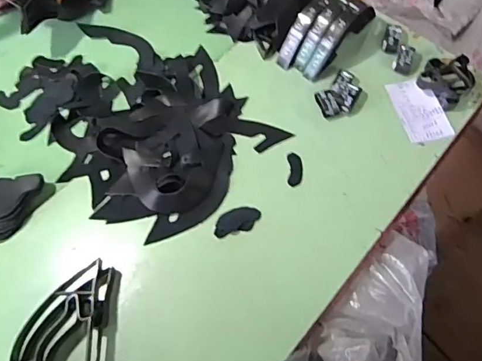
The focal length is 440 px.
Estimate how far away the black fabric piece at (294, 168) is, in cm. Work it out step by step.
Opposite edges: (294, 152), (295, 187)
Actual size: about 7.2 cm
Size in pixels = sqrt((295 - 294)^2 + (187 - 152)^2) = 35 px
Distance = focal length * actual size / size in pixels = 440 * 7.2 / 35 = 90.5 cm
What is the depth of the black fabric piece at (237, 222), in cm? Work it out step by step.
Opposite edges: (214, 227), (261, 215)
Actual size: about 9.4 cm
Size in pixels = sqrt((261 - 214)^2 + (227 - 215)^2) = 49 px
Distance = focal length * actual size / size in pixels = 440 * 9.4 / 49 = 84.4 cm
